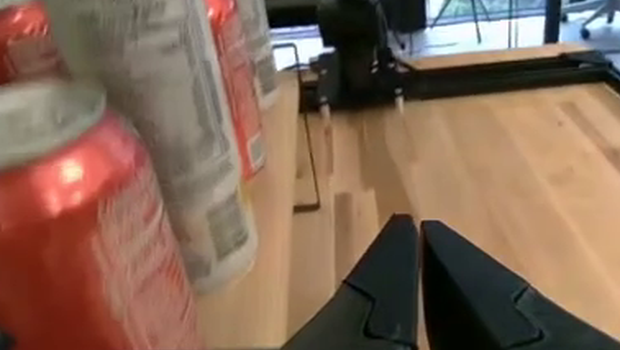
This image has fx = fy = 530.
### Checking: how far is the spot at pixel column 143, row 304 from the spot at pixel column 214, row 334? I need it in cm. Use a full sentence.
The spot at pixel column 143, row 304 and the spot at pixel column 214, row 334 sit about 9.2 cm from each other.

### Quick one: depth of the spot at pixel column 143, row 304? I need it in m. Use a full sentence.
The distance from the camera to the spot at pixel column 143, row 304 is 0.155 m.

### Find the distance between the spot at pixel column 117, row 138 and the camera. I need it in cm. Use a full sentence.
Looking through the camera, the spot at pixel column 117, row 138 is about 15.2 cm away.

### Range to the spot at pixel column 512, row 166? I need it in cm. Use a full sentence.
The estimated depth of the spot at pixel column 512, row 166 from the camera is 58.6 cm.

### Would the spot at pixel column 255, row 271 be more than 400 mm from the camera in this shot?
nope

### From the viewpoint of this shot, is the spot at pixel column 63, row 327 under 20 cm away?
yep

